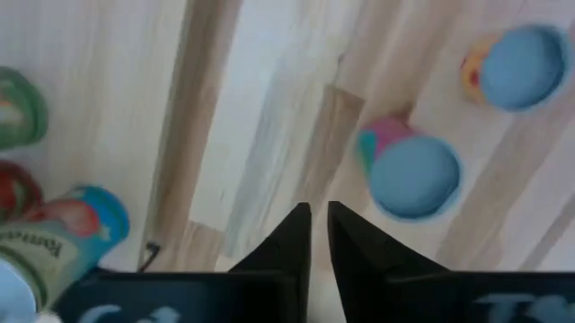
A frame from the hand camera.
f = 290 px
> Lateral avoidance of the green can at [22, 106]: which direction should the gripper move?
right
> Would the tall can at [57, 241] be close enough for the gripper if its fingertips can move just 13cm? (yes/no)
no
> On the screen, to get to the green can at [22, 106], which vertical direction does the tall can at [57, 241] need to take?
up
